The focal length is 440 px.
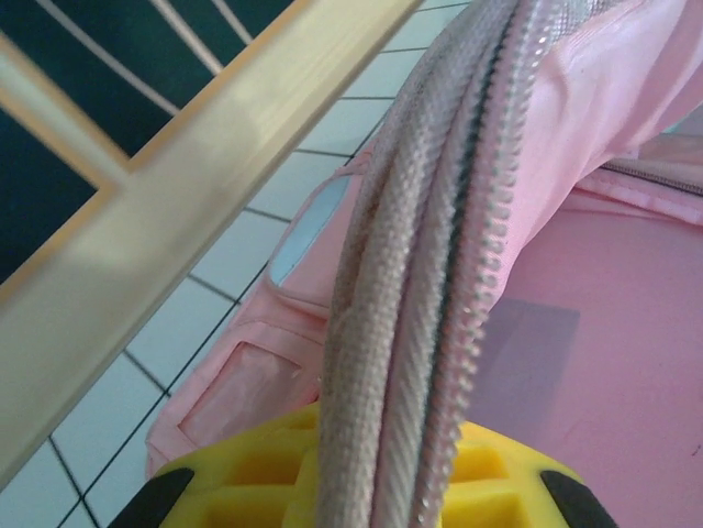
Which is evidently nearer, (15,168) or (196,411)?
(196,411)

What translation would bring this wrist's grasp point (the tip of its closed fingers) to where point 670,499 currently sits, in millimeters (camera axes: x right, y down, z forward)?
(135, 65, 90)

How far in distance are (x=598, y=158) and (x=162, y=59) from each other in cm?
42.0

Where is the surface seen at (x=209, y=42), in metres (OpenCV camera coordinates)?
(-0.154, -0.246, 0.474)

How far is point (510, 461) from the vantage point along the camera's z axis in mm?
67

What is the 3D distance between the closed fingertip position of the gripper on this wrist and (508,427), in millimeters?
162

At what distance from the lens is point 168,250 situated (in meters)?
0.495

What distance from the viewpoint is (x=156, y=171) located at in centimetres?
46.6

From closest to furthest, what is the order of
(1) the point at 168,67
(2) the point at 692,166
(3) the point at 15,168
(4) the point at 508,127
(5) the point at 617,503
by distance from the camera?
(4) the point at 508,127
(5) the point at 617,503
(2) the point at 692,166
(3) the point at 15,168
(1) the point at 168,67

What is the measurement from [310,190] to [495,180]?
421 mm

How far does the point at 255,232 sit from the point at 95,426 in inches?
9.32

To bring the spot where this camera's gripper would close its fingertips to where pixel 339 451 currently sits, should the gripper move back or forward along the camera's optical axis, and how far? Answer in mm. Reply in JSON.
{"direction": "back", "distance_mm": 39}

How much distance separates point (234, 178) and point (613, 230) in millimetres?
415

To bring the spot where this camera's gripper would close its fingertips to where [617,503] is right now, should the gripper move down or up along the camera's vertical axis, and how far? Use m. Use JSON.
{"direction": "down", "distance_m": 0.071}

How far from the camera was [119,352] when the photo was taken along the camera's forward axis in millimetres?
448

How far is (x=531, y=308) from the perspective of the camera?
25.5 cm

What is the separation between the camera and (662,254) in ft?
0.777

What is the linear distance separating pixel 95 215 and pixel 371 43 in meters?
0.446

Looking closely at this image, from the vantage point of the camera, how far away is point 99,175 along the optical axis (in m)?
0.429

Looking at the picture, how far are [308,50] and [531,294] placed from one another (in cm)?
45.7

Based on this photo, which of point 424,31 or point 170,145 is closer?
point 170,145

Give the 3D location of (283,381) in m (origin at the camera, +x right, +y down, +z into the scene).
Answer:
(-0.041, 0.072, 0.273)

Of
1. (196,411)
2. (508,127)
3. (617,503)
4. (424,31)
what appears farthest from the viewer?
(424,31)

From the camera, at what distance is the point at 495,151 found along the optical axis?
0.202 feet

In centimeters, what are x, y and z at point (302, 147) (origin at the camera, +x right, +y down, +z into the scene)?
(-5.8, -14.5, 53.4)

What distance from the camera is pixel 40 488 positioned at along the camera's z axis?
376 millimetres
